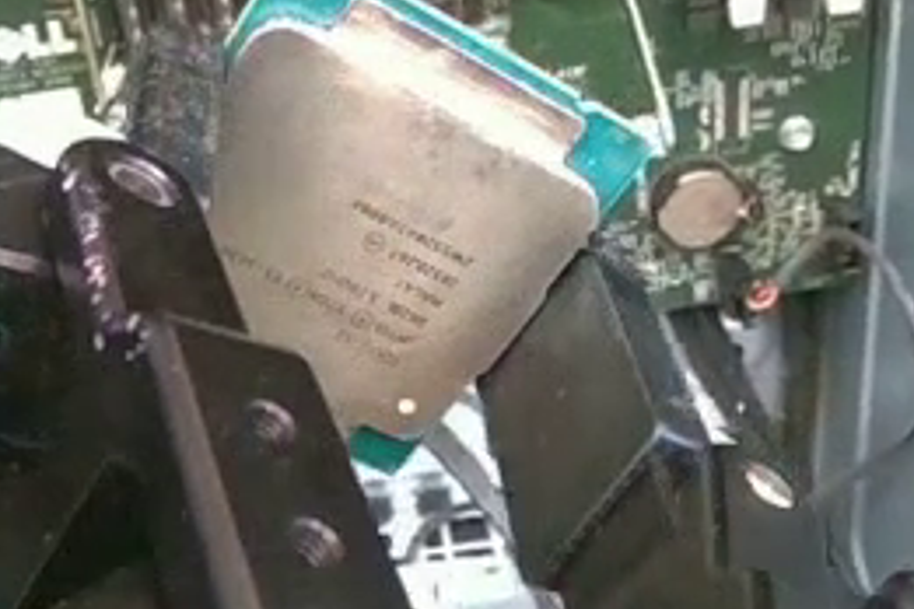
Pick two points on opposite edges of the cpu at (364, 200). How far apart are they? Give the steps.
Real size: about 3.9 cm
Edges: (221, 122), (541, 296)
Size in pixels = sqrt((541 - 221)^2 + (296 - 122)^2) = 364 px
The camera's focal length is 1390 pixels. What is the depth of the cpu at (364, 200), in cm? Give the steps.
Depth = focal length * real size / size in pixels = 1390 * 3.9 / 364 = 14.9 cm
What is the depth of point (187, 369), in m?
0.086
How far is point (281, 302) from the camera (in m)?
0.149
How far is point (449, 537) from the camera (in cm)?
37.5
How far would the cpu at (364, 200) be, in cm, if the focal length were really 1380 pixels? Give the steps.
Depth = focal length * real size / size in pixels = 1380 * 3.9 / 364 = 14.8 cm
